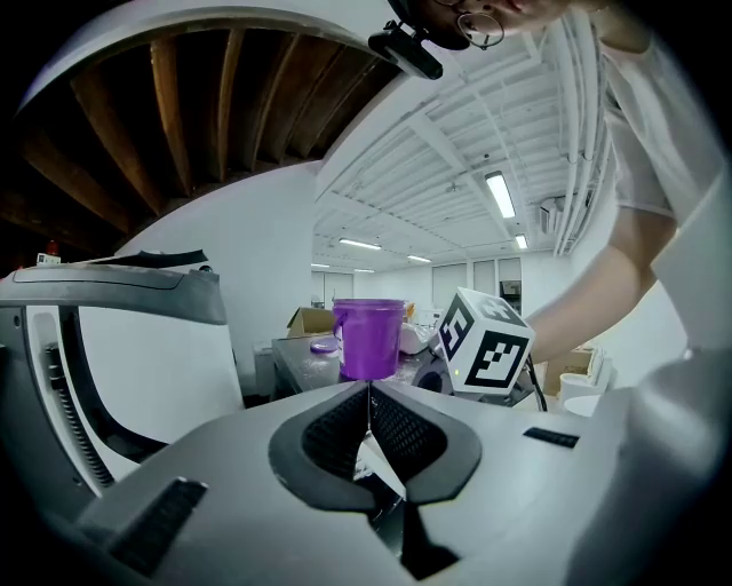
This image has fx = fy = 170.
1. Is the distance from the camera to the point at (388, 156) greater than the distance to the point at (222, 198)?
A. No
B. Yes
B
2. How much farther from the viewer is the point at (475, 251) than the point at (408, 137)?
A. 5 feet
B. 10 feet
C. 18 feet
B
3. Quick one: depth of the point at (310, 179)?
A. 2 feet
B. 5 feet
B
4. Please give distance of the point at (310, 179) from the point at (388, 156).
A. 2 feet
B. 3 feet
B
